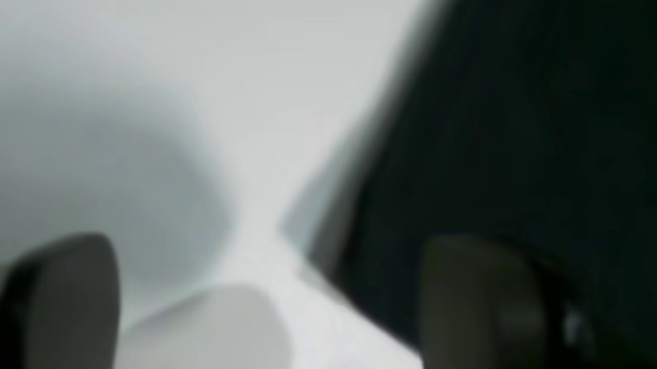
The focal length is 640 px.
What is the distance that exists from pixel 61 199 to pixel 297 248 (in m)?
0.06

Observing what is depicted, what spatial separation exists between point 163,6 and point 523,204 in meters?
0.11

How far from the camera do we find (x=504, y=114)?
19.3 cm

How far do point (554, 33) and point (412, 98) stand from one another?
0.183 ft

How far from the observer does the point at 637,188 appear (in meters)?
0.21

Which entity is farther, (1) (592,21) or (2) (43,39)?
(1) (592,21)

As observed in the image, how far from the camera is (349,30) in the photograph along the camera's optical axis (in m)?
0.18

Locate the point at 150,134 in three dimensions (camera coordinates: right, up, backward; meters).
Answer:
(-0.041, 0.011, -0.148)

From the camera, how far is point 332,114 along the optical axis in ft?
0.56

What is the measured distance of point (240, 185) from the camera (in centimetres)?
15.4

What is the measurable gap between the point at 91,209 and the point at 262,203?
4.0 cm

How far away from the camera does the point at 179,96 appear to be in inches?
6.01

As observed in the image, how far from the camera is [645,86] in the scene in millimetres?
213

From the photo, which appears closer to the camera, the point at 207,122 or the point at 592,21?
the point at 207,122

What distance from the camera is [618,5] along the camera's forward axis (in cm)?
21.6

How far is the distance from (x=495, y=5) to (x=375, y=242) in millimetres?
82

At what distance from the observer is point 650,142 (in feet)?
0.69

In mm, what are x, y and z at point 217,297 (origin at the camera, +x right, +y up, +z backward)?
(-26, -26, -146)

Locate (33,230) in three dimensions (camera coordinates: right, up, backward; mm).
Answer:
(-62, -10, -131)

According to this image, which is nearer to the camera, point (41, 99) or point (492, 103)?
point (41, 99)

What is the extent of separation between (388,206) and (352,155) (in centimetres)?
1.7
